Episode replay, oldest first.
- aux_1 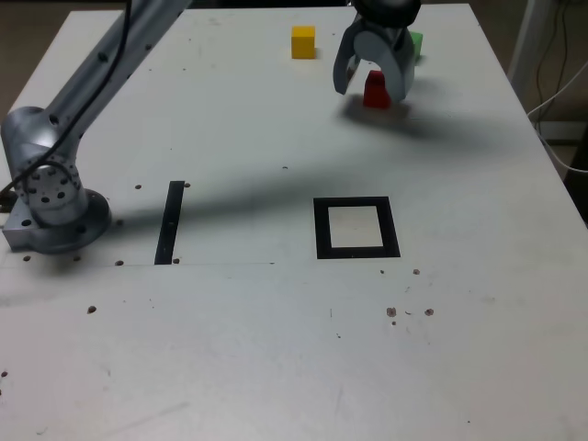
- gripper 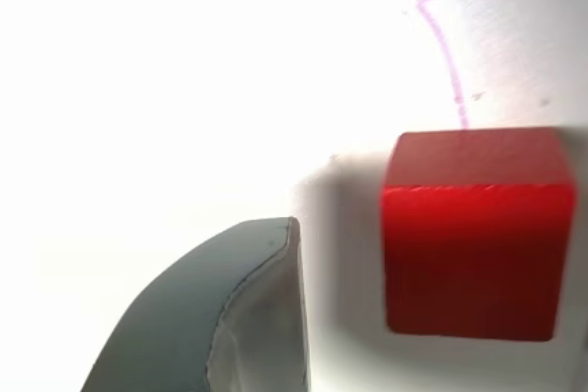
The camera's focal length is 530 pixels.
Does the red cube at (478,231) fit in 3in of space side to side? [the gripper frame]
yes
